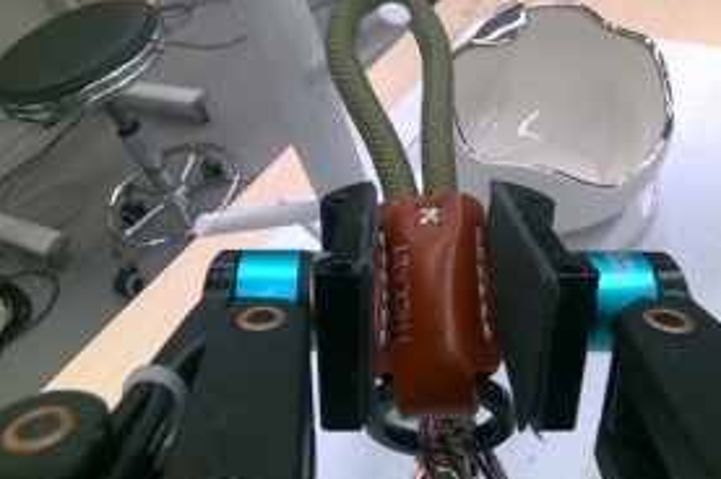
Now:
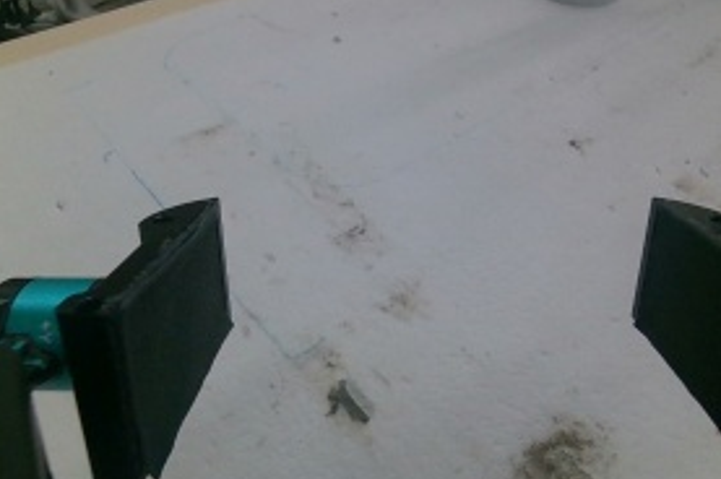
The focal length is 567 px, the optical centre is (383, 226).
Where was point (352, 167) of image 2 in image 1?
out of view
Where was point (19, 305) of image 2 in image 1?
on the gripper
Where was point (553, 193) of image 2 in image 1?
out of view
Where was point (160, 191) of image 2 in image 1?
out of view
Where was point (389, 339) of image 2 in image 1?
out of view
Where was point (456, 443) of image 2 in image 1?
out of view
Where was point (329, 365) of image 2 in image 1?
out of view
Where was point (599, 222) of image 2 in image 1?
out of view
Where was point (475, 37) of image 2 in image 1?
out of view
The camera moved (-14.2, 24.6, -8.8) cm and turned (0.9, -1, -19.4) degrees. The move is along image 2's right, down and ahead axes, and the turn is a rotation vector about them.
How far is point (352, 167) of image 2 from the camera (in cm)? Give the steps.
In image 1: out of view, so can't triangulate
Depth by eye: about 25.7 cm
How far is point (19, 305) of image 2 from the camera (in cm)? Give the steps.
In image 1: it moves with the camera, so can't triangulate
Depth by eye: about 7.8 cm
